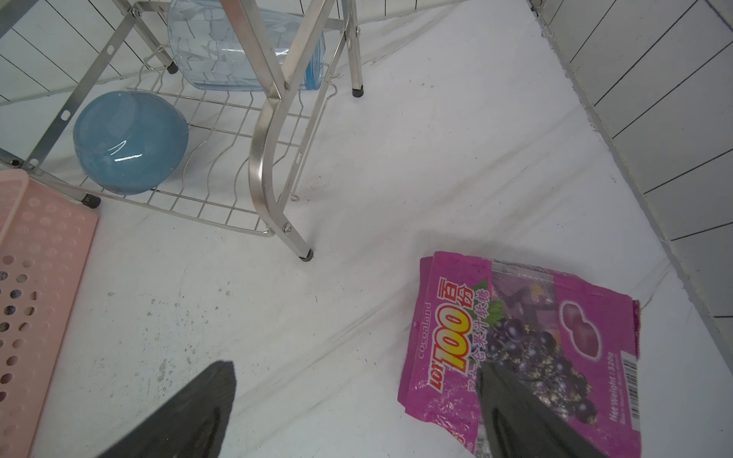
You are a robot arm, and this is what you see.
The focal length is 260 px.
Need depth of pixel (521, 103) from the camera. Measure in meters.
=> 0.338 meters
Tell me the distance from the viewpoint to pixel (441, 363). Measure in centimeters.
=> 20.2 centimeters
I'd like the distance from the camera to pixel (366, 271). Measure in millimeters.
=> 285 millimeters
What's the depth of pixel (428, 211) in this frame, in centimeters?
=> 30.1 centimeters
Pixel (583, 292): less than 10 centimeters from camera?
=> No
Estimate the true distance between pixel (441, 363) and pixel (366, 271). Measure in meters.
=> 0.115 meters
